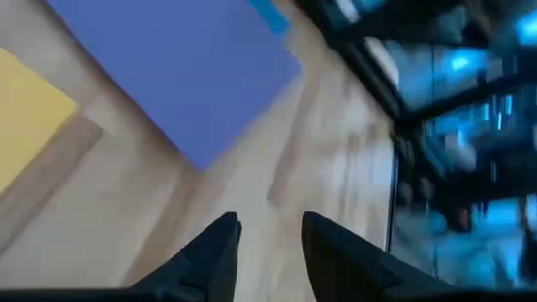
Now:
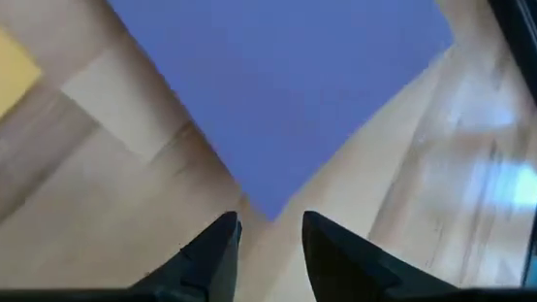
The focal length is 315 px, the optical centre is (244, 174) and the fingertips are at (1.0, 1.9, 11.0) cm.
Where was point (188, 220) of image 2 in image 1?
[156, 180]
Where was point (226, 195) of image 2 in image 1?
[176, 164]
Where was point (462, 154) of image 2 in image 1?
[328, 146]
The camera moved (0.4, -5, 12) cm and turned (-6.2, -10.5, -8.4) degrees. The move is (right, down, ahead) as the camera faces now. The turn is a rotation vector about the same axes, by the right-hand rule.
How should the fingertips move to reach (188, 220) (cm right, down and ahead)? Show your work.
Match in image 1: (156, 180)
Lens distortion: small
With the camera's turn undone = (156, 180) rotated by (6.2, 10.5, 8.4) degrees = (218, 138)
Parallax in y = 138 - 220 = -82 px
Pixels from centre = 138 - 174 = -36 px
Depth = (focal length × move down - pixels from centre × move ahead) / parallax = (315 × (-5) - (-36) × 12) / (-82) = (-1575 - (-432)) / (-82) = -1143 / (-82) = 13.9 cm
Right of the camera = (x - centre x) × depth / focal length = (188 - 244) × 13.9 / 315 = -2.5 cm
Down from the camera = (y - centre y) × depth / focal length = (220 - 174) × 13.9 / 315 = 2.0 cm
From the fingertips = (right, down, depth) - fingertips = (-2.5, 2.0, 13.9) - (1.0, 1.9, 11.0) = (-3.5, 0.1, 2.9) cm
Would closing now pinch that exact spot? no
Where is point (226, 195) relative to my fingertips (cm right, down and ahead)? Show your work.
Match in image 1: (176, 164)
Lens distortion: small
With the camera's turn undone = (176, 164) rotated by (6.2, 10.5, 8.4) degrees = (239, 125)
Parallax in y = 125 - 195 = -70 px
Pixels from centre = 125 - 174 = -49 px
Depth = (focal length × move down - pixels from centre × move ahead) / parallax = (315 × (-5) - (-49) × 12) / (-70) = (-1575 - (-588)) / (-70) = -987 / (-70) = 14.1 cm
Right of the camera = (x - centre x) × depth / focal length = (226 - 244) × 14.1 / 315 = -0.8 cm
Down from the camera = (y - centre y) × depth / focal length = (195 - 174) × 14.1 / 315 = 0.9 cm
From the fingertips = (right, down, depth) - fingertips = (-0.8, 0.9, 14.1) - (1.0, 1.9, 11.0) = (-1.8, -1.0, 3.1) cm
Would closing now pinch that exact spot? no
